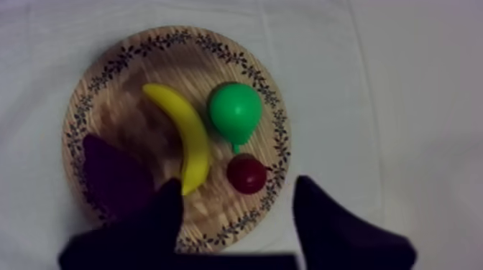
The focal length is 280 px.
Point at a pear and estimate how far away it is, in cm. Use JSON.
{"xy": [234, 110], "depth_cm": 32.4}
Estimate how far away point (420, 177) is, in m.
0.443
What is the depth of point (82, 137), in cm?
28.8
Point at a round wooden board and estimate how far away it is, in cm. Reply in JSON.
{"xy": [79, 108], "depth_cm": 28.6}
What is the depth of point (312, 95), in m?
0.432
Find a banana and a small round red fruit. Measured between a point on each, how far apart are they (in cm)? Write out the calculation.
Banana: pixel (188, 140), depth ≈ 32.1 cm
Small round red fruit: pixel (246, 174), depth ≈ 34.3 cm
Gap across the image ≈ 7.9 cm
Depth gap = 34.3 - 32.1 = 2.2 cm
Straight-line distance = sqrt(gap across the image^2 + depth gap^2) = sqrt(7.9^2 + 2.2^2) = 8.2 cm
